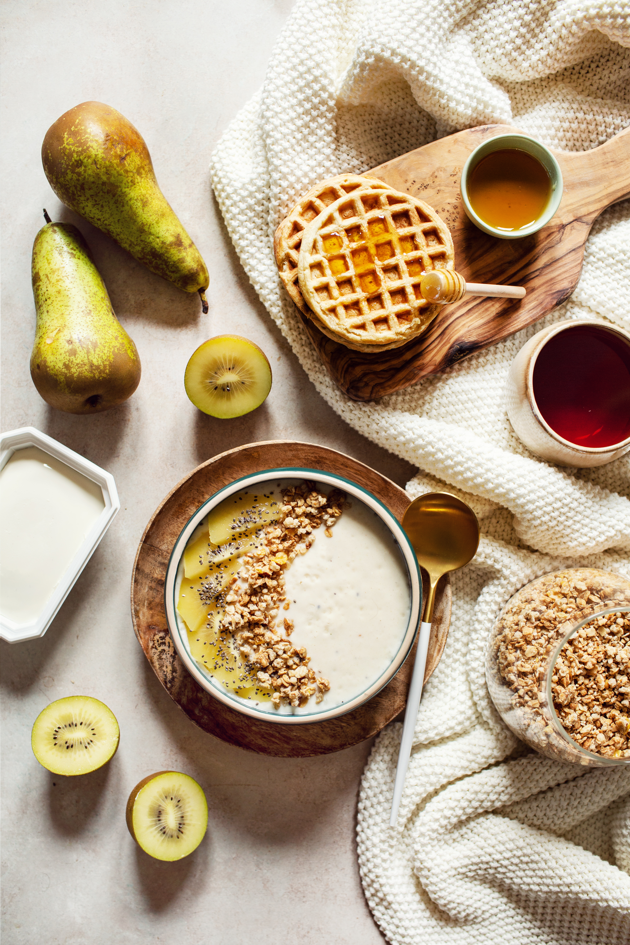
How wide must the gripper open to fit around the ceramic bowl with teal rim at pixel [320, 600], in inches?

5.4 inches, roughly.

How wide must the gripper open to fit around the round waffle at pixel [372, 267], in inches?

3.6 inches, roughly.

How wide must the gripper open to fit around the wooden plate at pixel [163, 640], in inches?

7.2 inches, roughly.

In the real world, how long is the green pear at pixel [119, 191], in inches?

close to 5.6 inches

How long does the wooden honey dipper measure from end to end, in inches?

2.2 inches or so.

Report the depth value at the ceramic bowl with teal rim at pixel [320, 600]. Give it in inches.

The camera is 14.8 inches from the ceramic bowl with teal rim at pixel [320, 600].

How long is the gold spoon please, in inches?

Estimated 7.7 inches.

